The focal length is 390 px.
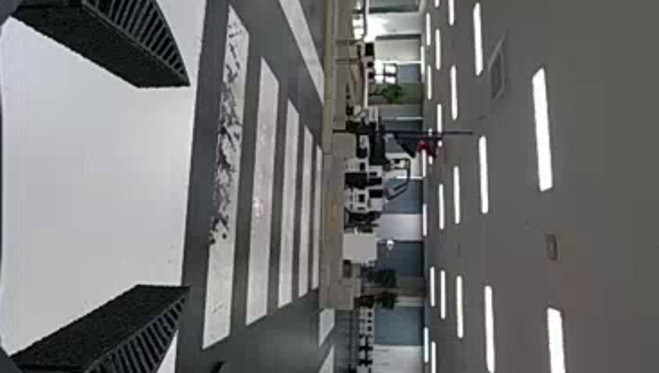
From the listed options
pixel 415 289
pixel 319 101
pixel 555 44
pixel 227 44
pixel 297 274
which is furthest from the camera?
pixel 415 289

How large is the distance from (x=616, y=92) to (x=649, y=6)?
56.7cm

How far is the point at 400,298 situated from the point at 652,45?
1368.9cm

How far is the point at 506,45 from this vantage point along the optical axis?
527.3 cm

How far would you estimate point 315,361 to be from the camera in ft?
20.334

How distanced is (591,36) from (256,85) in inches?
108.45

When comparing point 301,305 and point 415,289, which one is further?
point 415,289

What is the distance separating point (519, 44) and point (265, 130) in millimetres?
3431

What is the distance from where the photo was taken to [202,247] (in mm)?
2317

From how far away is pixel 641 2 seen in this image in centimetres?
251.1

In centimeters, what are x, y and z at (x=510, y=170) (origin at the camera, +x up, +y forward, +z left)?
(21.2, 508.8, -235.7)

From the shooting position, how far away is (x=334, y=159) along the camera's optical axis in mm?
7482

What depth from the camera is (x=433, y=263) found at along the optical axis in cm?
1246.5

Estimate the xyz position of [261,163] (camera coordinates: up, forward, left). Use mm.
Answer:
(205, 3431, 593)

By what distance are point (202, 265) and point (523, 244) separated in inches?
150.03

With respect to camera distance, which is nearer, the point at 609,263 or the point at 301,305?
the point at 609,263

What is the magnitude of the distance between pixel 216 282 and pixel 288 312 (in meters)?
2.070

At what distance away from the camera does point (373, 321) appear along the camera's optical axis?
49.635ft

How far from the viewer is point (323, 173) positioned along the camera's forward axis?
683.2 cm

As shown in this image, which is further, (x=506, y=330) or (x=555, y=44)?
(x=506, y=330)

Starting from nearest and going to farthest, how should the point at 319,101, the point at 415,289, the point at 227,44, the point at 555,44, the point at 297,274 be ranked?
the point at 227,44 → the point at 555,44 → the point at 297,274 → the point at 319,101 → the point at 415,289

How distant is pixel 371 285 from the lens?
15.073m

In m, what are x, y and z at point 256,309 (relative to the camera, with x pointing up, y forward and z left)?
(-1.035, 3.303, 0.617)
